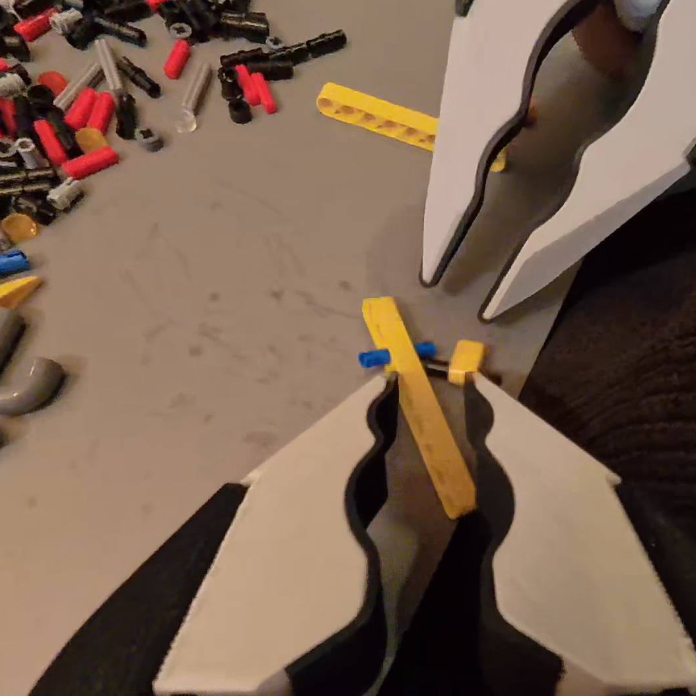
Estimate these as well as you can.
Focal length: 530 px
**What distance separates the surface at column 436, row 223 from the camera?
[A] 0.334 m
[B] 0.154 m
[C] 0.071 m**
[B] 0.154 m

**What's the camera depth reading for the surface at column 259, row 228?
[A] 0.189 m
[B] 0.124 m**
[A] 0.189 m

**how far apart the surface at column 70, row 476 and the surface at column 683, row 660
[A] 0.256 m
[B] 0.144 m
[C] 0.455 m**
[B] 0.144 m

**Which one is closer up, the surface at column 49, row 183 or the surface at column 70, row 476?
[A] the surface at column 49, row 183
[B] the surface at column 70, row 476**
[B] the surface at column 70, row 476

